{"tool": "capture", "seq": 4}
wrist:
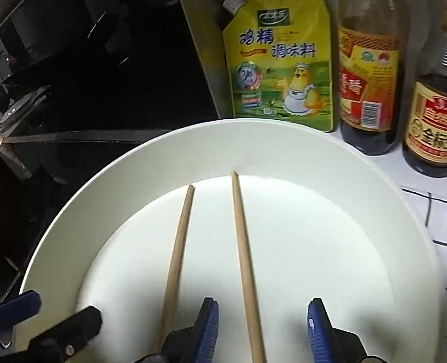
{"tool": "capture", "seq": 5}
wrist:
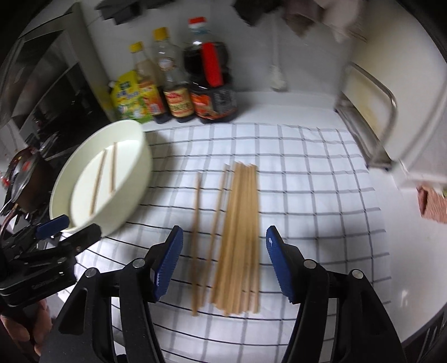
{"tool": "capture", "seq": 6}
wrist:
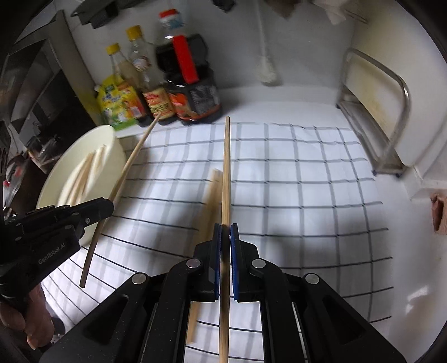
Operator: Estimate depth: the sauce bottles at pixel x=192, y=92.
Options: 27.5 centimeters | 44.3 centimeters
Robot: 27.5 centimeters
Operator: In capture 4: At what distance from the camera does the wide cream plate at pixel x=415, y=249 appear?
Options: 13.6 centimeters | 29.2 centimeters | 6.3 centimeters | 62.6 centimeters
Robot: 13.6 centimeters
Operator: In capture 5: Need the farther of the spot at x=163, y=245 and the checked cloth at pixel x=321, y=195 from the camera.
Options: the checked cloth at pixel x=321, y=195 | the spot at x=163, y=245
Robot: the checked cloth at pixel x=321, y=195
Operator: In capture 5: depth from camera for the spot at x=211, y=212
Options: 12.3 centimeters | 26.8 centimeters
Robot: 26.8 centimeters
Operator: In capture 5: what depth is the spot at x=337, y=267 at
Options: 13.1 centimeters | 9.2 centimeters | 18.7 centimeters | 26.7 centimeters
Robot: 18.7 centimeters
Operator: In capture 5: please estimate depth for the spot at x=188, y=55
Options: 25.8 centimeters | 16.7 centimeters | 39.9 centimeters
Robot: 25.8 centimeters
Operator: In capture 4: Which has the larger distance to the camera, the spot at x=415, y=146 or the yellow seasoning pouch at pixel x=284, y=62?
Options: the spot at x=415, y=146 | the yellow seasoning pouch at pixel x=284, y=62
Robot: the yellow seasoning pouch at pixel x=284, y=62
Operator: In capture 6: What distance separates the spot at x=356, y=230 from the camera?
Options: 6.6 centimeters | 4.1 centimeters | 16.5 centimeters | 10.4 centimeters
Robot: 16.5 centimeters
